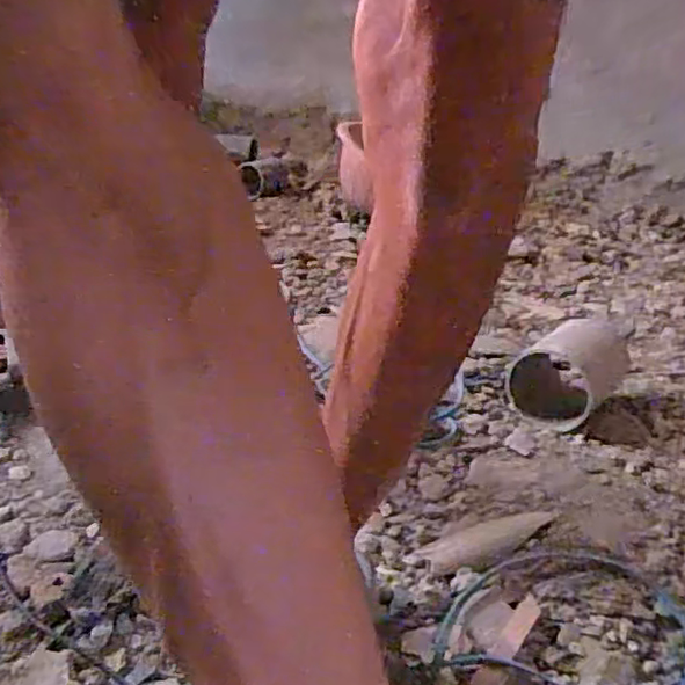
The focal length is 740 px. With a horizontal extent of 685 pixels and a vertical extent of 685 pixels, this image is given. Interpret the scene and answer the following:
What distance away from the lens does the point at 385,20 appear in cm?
37.6

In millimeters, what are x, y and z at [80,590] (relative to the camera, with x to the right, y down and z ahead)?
(-252, 239, 668)

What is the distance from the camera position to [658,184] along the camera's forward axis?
185.0 cm

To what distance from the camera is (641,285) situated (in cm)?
149.7

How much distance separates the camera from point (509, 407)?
104.0 centimetres

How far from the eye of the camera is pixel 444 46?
13.74 inches

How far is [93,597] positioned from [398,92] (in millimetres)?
529

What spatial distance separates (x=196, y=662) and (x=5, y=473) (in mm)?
752

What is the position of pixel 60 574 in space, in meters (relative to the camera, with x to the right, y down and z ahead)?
(-0.280, 0.230, 0.689)

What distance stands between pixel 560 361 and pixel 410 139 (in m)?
0.838

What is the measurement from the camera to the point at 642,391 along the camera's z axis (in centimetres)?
109.1

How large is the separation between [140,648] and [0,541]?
0.217 meters

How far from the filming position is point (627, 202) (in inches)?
72.08

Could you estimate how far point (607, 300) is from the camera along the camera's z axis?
1.411m

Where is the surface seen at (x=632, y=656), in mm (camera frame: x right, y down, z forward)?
(257, 282, 659)

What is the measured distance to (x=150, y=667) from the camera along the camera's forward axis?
0.618 metres

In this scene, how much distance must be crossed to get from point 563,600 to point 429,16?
1.846ft
